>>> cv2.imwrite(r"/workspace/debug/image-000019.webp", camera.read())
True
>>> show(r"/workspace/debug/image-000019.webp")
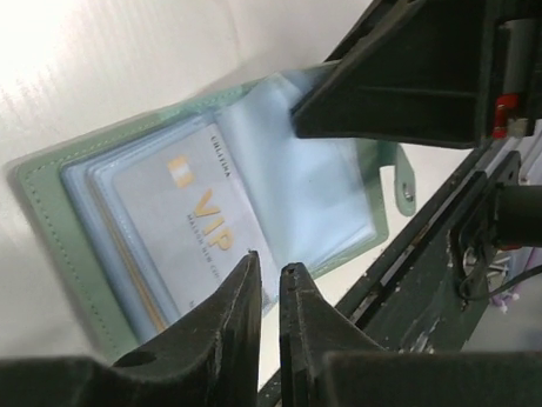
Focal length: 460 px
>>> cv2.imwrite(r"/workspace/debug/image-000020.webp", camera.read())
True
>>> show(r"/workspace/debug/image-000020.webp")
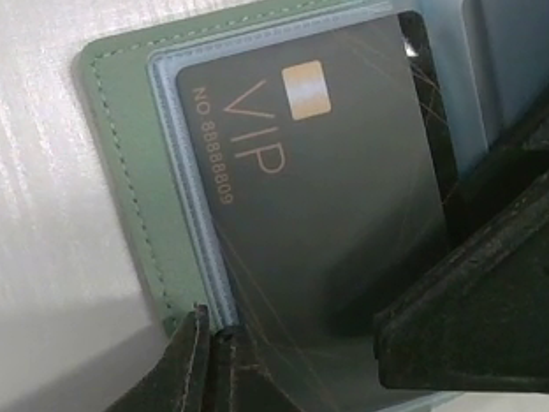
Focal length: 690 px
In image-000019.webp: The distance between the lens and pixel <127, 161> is 0.17 meters.
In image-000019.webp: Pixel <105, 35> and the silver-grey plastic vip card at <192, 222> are 0.08 meters apart.
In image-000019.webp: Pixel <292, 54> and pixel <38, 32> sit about 0.13 meters from each other.
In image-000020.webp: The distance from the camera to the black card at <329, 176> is 0.15 meters.
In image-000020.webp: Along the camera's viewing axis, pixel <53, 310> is 0.14 meters out.
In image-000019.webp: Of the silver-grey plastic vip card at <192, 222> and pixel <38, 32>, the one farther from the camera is the silver-grey plastic vip card at <192, 222>.
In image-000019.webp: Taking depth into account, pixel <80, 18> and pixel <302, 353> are 0.15 meters apart.
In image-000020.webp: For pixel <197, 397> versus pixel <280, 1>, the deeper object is pixel <280, 1>.
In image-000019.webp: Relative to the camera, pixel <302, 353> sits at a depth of 0.08 meters.
